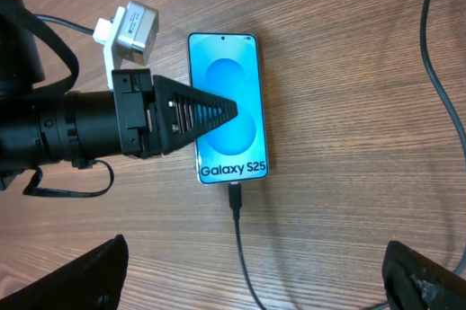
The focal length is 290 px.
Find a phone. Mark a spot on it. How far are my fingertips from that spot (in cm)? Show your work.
Where the fingertips would meet: at (254, 254), depth ≈ 9.5 cm
Phone: at (223, 53), depth ≈ 28.2 cm
Ahead = object depth - fingertip depth = 28.2 - 9.5 = 18.7 cm
Right of the fingertips ≈ -3.0 cm
Down from the fingertips ≈ -12.6 cm
Distance = √(ahead² + right² + down²) = √(18.7² + (-3.0)² + (-12.6)²) = 22.7 cm
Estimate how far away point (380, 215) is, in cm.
25.3
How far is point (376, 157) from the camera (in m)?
0.252
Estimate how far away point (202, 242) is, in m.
0.350
